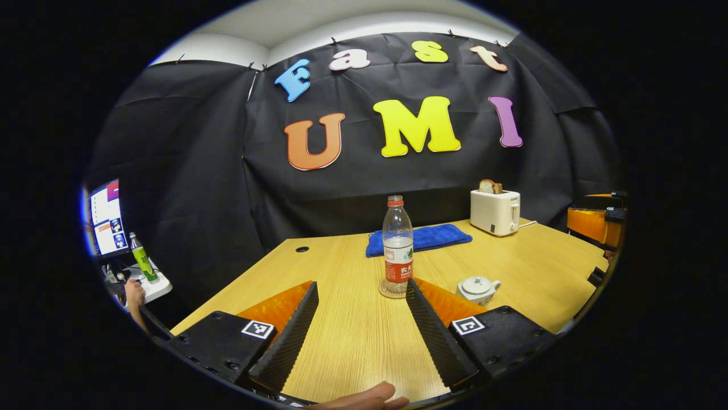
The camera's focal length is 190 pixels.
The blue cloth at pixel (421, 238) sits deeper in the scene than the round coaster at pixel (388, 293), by 0.236 m.
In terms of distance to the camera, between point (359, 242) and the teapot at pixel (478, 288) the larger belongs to point (359, 242).
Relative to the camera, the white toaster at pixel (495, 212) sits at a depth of 0.499 m.
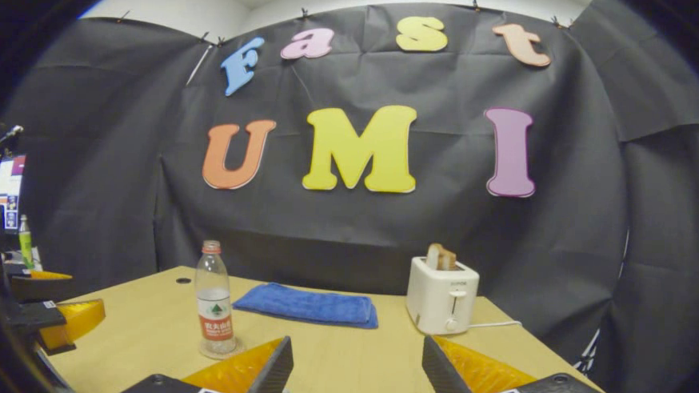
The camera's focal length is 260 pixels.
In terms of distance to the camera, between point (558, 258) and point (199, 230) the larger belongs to point (199, 230).
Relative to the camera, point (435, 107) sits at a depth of 0.792 m.
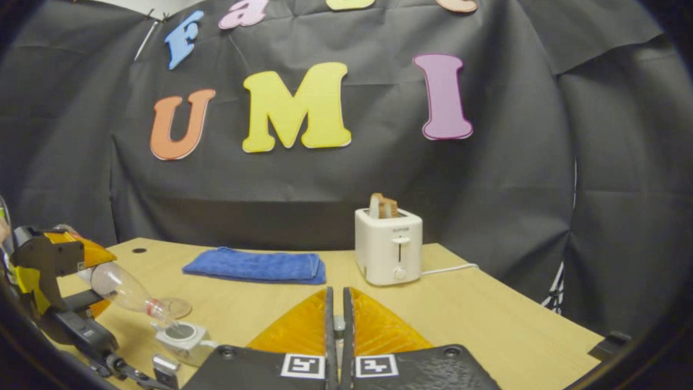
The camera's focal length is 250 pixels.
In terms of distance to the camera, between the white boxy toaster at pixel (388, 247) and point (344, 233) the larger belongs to point (344, 233).
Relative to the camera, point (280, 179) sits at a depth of 0.794 m.
